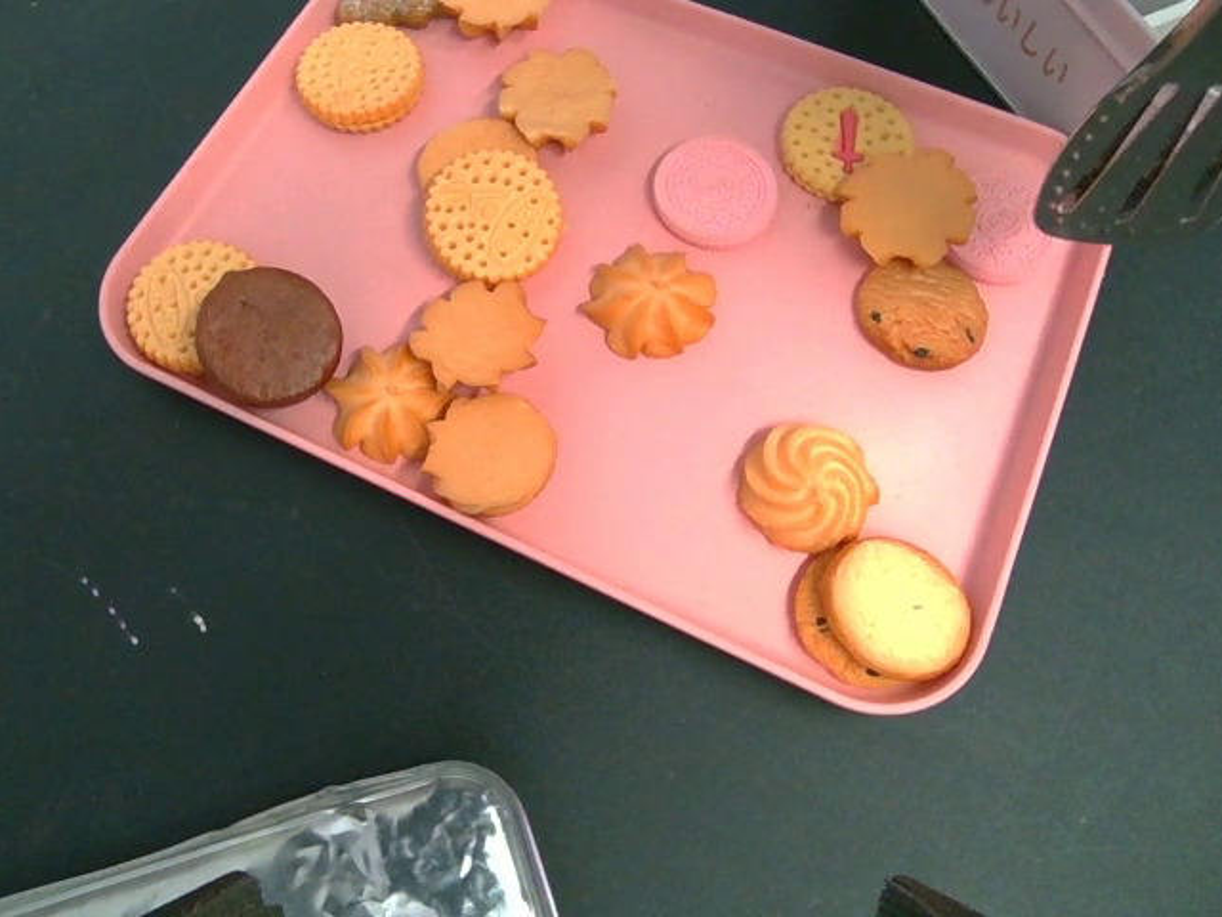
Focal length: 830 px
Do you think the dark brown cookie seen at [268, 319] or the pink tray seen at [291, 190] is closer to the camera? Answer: dark brown cookie
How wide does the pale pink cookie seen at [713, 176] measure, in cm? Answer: 4.3
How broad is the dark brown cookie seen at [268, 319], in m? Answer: 0.042
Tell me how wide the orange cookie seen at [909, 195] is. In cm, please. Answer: 4.5
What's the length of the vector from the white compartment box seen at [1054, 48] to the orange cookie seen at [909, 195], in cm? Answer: 7.3
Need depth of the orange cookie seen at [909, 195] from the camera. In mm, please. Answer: 284
